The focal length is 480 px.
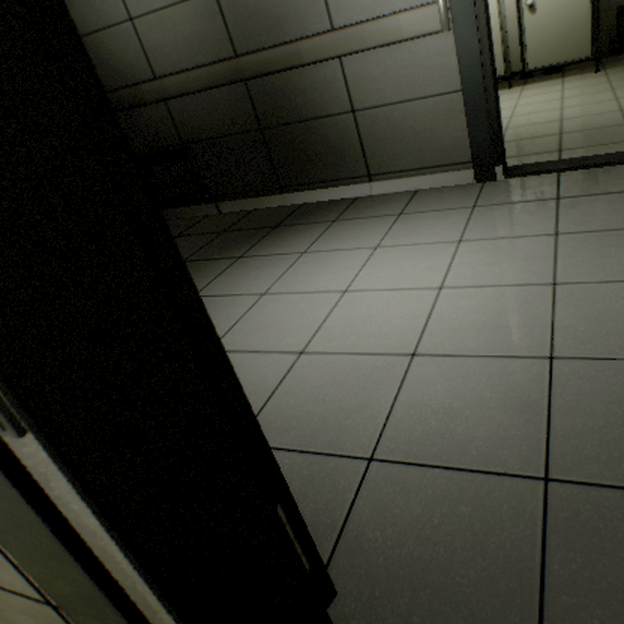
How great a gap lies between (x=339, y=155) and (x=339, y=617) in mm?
3162

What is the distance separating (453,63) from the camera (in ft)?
9.59

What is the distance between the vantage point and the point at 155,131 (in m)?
4.29

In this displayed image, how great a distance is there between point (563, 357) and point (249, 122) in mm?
3134

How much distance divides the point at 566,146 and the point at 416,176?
47.7 inches

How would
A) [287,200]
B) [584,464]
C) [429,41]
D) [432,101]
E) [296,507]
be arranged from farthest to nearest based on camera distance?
[287,200] → [432,101] → [429,41] → [584,464] → [296,507]

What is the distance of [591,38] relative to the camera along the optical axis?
5.33m

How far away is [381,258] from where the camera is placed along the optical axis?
8.68 ft

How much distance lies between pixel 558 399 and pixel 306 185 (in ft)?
9.69

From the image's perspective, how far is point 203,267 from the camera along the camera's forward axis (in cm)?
335

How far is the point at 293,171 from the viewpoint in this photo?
3.91 metres

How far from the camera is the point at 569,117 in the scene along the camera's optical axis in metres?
4.06

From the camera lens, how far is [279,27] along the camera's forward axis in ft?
10.8

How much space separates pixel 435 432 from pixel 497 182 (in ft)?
7.57

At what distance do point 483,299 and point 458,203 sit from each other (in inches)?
49.3

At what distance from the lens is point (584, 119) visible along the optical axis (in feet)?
12.8

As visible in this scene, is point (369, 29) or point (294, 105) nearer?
point (369, 29)

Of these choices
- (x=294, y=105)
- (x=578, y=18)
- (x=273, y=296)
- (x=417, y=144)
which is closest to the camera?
(x=273, y=296)

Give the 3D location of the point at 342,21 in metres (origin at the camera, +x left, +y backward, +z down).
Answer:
(-0.21, -3.09, -1.96)

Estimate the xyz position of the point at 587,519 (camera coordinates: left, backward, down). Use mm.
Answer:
(-653, -1093, 489)

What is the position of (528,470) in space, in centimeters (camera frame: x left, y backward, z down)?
(-59, -125, 42)

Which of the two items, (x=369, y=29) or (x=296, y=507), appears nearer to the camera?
(x=296, y=507)
